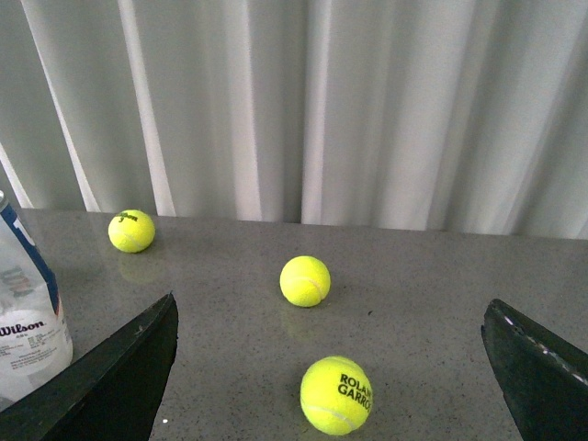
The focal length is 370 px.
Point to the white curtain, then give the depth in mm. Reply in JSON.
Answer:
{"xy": [303, 102], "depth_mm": 617}

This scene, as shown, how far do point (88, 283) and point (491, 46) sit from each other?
706mm

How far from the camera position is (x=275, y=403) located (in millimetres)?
372

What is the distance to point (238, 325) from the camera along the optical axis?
467 mm

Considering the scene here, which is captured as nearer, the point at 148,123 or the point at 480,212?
the point at 148,123

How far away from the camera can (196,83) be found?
60.5 centimetres

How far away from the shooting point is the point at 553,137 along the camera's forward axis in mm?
613

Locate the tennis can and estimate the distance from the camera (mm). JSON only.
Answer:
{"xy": [28, 313], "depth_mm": 321}

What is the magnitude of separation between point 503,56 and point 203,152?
521 mm

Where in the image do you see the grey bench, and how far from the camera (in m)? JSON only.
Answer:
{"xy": [432, 277], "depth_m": 0.568}

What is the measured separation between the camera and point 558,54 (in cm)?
51.6

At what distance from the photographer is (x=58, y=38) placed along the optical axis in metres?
0.550

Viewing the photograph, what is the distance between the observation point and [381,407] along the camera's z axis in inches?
14.66

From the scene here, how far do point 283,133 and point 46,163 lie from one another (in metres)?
0.464

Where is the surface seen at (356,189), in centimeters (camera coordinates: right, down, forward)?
(11.7, -6.6, 68.8)

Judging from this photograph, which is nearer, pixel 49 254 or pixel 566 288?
pixel 566 288

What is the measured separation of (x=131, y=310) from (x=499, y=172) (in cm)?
63.1

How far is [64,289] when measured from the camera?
0.526 metres

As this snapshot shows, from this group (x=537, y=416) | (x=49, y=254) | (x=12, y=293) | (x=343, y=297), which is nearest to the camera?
(x=537, y=416)

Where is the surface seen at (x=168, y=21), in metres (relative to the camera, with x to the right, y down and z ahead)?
(-0.188, -0.305, 0.543)
